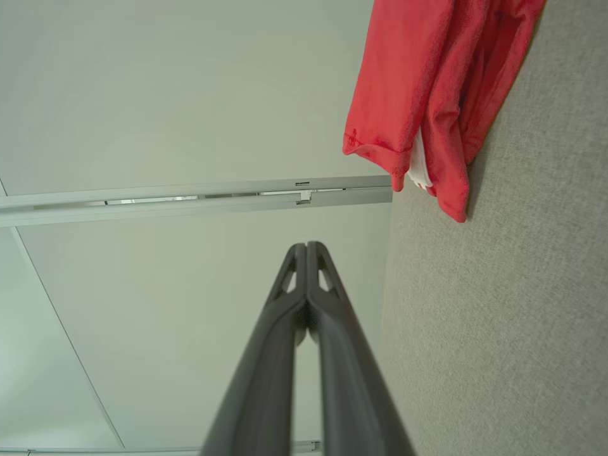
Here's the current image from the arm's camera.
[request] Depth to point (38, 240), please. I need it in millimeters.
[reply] 569 millimeters.
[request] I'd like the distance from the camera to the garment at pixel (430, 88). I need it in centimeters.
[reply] 18.0 centimeters.
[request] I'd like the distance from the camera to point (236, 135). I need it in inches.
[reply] 19.3 inches.
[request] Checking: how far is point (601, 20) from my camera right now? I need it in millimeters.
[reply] 107 millimeters.
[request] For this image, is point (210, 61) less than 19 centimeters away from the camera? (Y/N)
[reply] N.
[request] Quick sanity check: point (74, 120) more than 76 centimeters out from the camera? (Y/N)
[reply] N.
